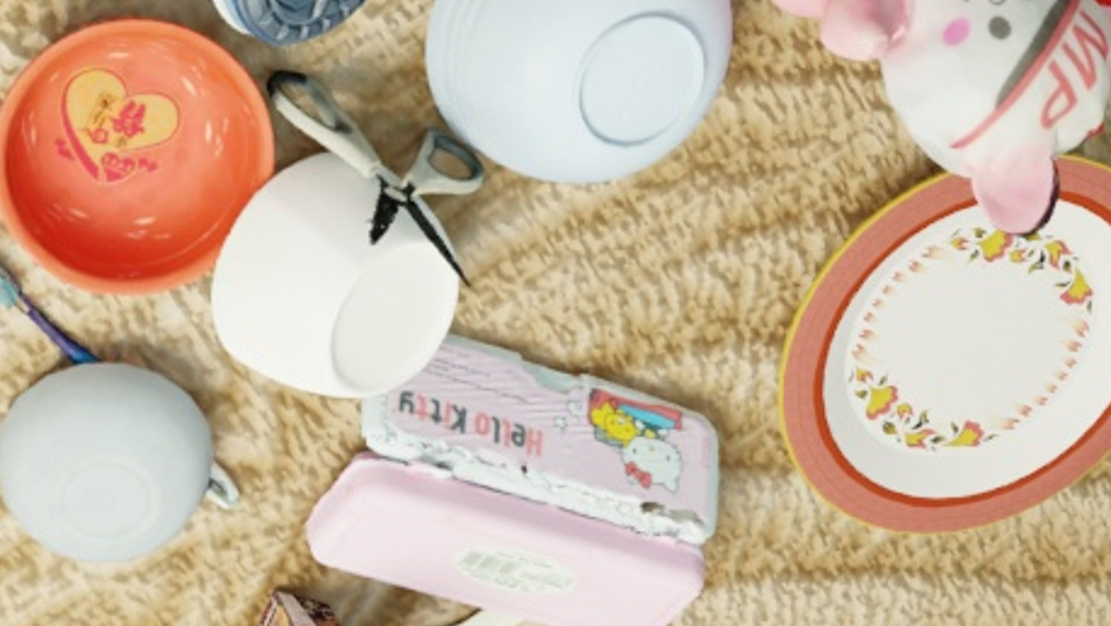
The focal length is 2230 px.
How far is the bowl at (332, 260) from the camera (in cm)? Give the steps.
Edge pixels: (238, 216), (431, 361)
True span ≈ 11.3 cm
Span in pixels = √((431 - 238)² + (361 - 216)²) = 241 px
Depth = focal length × true span / span in pixels = 2230 × 11.3 / 241 = 104.6 cm
